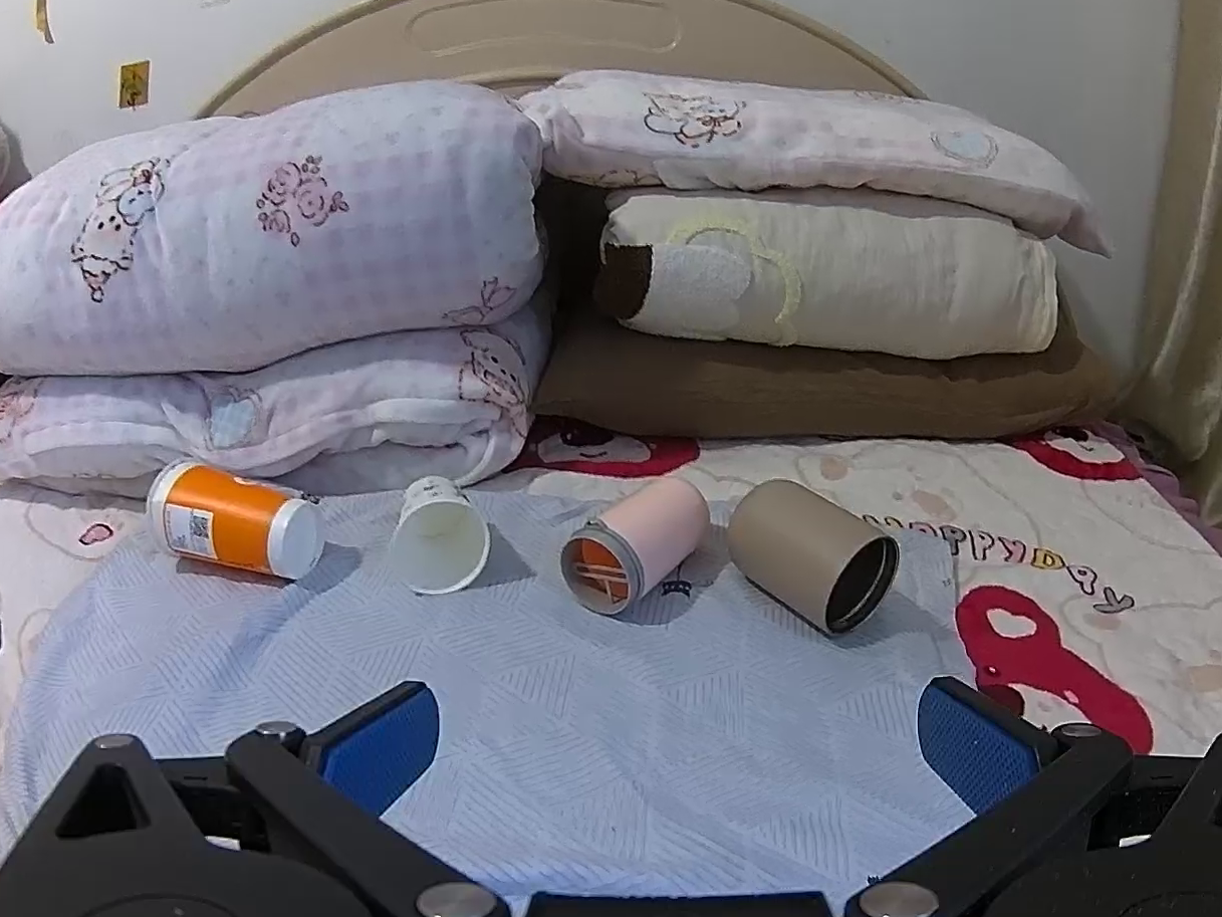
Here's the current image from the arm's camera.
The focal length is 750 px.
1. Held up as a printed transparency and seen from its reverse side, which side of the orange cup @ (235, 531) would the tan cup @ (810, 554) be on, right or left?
left
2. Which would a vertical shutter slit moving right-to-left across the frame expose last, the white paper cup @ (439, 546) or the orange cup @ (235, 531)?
the orange cup
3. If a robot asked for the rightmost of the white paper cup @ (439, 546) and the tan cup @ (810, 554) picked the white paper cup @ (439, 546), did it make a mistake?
yes
